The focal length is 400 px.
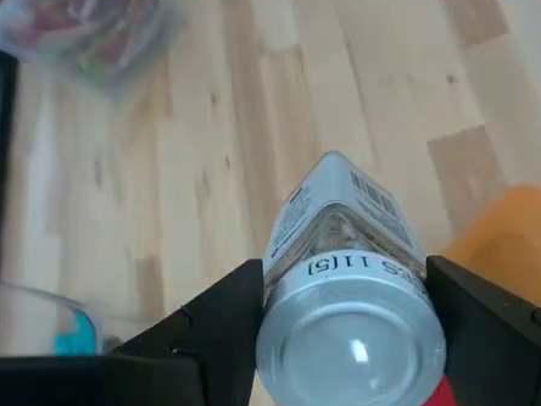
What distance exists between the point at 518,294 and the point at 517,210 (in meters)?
0.062

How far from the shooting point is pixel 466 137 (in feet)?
1.005

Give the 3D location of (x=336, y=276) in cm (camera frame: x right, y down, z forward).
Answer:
(1.4, 1.6, 8.4)

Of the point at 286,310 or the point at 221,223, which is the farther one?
the point at 221,223

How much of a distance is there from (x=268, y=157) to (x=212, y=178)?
6.2 centimetres

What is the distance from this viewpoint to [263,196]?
1.210 ft

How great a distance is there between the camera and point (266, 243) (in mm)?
353

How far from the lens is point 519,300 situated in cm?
7.3

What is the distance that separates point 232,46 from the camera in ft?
1.454

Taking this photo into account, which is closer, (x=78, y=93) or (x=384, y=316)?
(x=384, y=316)

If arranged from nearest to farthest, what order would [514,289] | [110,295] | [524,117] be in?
[514,289] → [524,117] → [110,295]

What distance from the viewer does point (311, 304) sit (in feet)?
0.281

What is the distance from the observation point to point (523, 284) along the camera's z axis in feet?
0.849

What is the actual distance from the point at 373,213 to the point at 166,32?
1.446 ft

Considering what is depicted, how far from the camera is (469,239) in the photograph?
11.14 inches

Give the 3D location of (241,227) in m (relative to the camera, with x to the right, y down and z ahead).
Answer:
(-0.025, 0.023, 0.369)

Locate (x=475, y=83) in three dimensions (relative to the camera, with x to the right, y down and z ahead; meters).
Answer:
(0.172, -0.101, 0.316)

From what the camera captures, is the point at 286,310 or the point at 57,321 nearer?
the point at 286,310

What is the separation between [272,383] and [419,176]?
26.1cm

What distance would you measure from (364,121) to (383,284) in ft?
0.940

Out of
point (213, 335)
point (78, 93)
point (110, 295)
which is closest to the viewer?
point (213, 335)

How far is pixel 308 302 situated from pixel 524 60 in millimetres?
327

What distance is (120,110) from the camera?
1.596 ft
